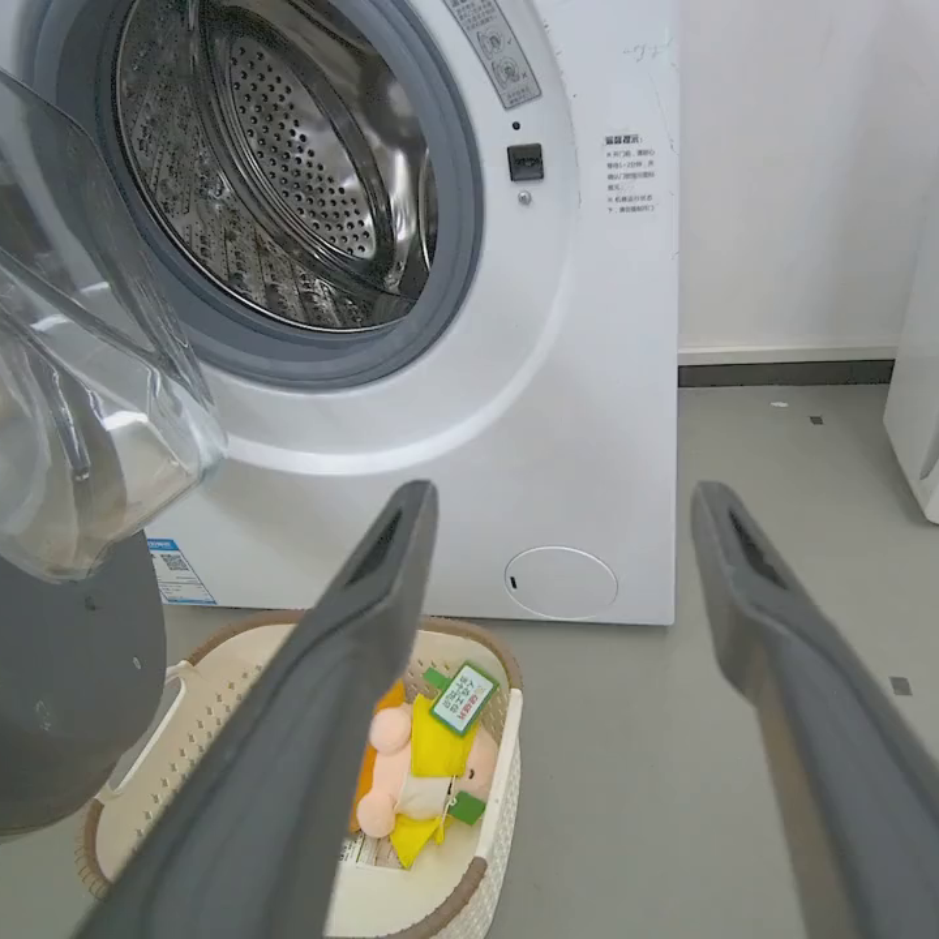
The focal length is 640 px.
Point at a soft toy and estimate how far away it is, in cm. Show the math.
Position in the image: (434, 764)
Endpoints: (365, 834), (451, 730)
Size in pixels = sqrt((451 - 365)^2 + (834 - 730)^2) = 135 px
Physical size: about 10.5 cm
Distance = focal length * physical size / size in pixels = 640 * 10.5 / 135 = 49.8 cm
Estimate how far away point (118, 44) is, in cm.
45.9
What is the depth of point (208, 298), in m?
0.575
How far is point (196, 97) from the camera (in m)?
0.647
